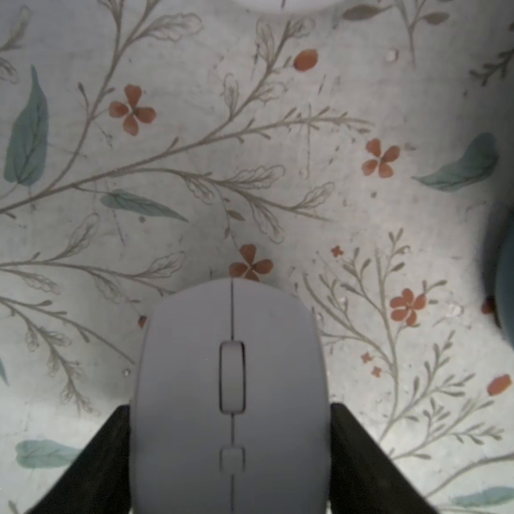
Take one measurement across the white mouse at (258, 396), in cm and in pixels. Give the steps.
True size: about 5.3 cm
Endpoints: (134, 396), (327, 396)
Size in pixels = 327 - 134 = 193 px
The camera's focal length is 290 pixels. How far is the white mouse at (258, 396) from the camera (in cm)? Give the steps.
Distance = focal length * true size / size in pixels = 290 * 5.3 / 193 = 8.0 cm
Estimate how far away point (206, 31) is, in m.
0.091
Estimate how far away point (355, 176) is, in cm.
9.8
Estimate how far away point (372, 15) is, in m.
0.091
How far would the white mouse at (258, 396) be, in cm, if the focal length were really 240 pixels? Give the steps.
Distance = focal length * true size / size in pixels = 240 * 5.3 / 193 = 6.6 cm
